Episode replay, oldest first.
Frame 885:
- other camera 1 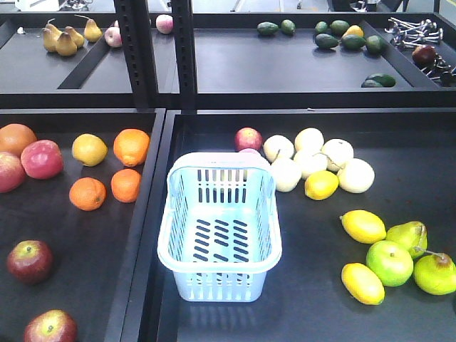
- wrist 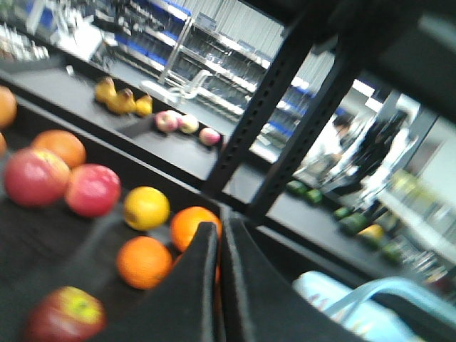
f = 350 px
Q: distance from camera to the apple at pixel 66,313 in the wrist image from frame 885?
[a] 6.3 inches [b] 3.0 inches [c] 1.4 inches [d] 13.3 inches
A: d
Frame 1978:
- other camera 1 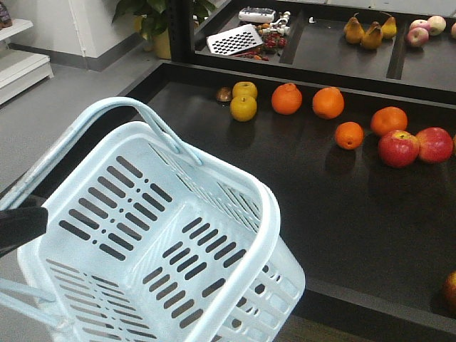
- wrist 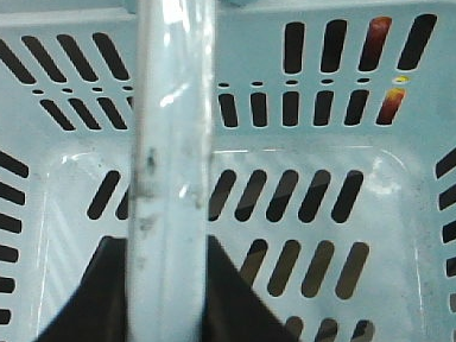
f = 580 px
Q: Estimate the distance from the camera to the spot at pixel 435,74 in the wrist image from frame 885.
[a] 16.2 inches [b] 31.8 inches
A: b
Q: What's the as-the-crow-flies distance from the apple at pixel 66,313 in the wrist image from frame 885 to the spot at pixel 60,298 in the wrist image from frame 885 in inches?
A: 0.7 inches
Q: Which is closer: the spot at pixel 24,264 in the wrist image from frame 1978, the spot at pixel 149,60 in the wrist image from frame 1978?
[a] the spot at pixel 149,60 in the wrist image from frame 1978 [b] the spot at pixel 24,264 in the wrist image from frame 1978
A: a
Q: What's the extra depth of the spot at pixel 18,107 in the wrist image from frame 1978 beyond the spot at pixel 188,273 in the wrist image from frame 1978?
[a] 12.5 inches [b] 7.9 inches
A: b
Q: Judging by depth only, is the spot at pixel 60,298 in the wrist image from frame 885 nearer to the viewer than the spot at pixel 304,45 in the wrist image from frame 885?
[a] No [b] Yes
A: b
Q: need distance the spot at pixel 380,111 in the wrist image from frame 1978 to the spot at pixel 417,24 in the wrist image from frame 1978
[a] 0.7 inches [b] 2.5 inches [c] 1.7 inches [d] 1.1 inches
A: b
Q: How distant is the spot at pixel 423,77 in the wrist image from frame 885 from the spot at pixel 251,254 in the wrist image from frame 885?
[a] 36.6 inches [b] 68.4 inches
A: a
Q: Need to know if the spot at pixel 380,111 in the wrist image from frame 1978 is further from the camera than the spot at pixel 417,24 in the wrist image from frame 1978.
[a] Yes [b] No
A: a
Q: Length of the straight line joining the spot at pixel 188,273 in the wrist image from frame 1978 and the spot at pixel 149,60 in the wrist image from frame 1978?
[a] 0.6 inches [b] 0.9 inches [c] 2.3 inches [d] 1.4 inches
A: d
